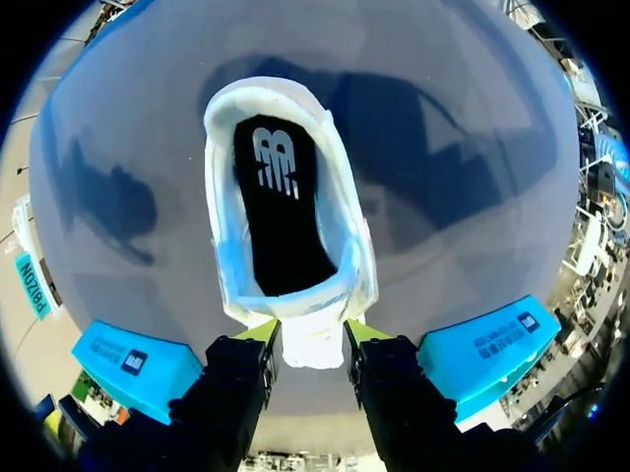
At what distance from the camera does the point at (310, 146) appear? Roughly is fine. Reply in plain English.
By my estimate, the point at (310, 146) is 138 mm from the camera.

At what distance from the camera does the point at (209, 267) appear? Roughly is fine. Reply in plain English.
By my estimate, the point at (209, 267) is 223 mm from the camera.

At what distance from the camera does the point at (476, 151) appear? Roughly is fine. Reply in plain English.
By my estimate, the point at (476, 151) is 176 mm from the camera.

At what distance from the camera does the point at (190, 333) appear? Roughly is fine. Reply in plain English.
By my estimate, the point at (190, 333) is 271 mm from the camera.

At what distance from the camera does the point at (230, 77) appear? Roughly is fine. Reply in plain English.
By my estimate, the point at (230, 77) is 143 mm from the camera.

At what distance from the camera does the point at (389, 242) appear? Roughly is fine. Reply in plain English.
By my estimate, the point at (389, 242) is 218 mm from the camera.

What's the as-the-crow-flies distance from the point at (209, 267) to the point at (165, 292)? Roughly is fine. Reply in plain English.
As the crow flies, the point at (209, 267) to the point at (165, 292) is 100 mm.

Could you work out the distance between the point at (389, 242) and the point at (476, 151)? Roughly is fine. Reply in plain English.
Measured in 3D, the distance from the point at (389, 242) to the point at (476, 151) is 163 mm.

